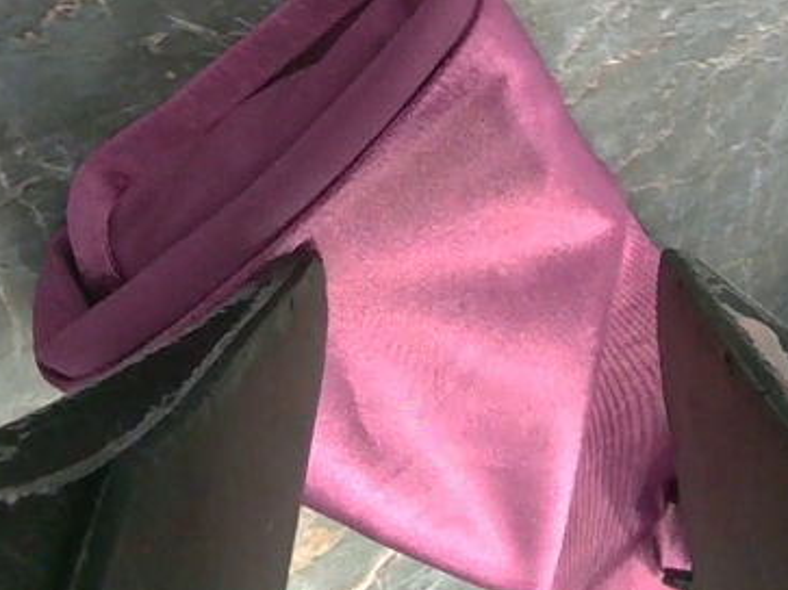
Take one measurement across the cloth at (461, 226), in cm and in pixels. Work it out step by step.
True span ≈ 8.6 cm
Edge pixels: (323, 511), (541, 63)
Span in the image = sqrt((541 - 323)^2 + (511 - 63)^2) = 498 px
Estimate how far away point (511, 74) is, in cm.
14.2
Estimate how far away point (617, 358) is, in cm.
19.3
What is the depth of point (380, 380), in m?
0.158
